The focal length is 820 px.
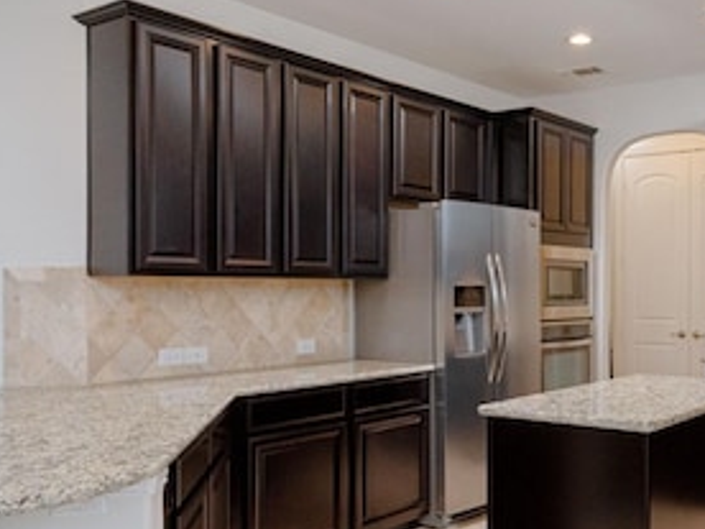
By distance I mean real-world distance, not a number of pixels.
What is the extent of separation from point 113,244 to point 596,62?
10.1 feet

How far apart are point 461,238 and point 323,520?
1.61m

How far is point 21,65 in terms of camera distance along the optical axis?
3.83 meters

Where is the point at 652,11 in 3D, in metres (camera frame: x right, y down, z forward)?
(1.53, -1.30, 4.04)

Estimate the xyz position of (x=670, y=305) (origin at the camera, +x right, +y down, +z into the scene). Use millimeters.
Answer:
(2535, 320, 6223)

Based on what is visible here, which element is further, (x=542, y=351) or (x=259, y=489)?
(x=542, y=351)

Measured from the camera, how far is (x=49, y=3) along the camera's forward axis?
12.6ft

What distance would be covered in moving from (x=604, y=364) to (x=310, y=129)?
114 inches

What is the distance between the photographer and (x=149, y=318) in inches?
159

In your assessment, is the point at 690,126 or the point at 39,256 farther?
the point at 690,126

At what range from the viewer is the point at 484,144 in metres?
5.16

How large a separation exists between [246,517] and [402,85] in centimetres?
256

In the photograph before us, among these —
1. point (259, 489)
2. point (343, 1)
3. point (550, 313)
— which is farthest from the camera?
point (550, 313)

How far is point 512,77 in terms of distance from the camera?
558 cm

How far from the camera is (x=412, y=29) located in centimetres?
463

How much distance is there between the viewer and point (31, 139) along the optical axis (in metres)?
3.82

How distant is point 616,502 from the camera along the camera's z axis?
7.99ft

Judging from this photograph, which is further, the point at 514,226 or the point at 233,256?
the point at 514,226

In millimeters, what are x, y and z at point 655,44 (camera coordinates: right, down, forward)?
(1753, -1284, 4591)

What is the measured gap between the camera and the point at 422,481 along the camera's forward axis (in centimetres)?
438

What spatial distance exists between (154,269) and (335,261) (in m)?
0.99

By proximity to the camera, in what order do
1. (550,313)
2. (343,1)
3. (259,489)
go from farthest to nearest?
(550,313) > (343,1) > (259,489)

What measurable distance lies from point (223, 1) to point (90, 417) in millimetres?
2319
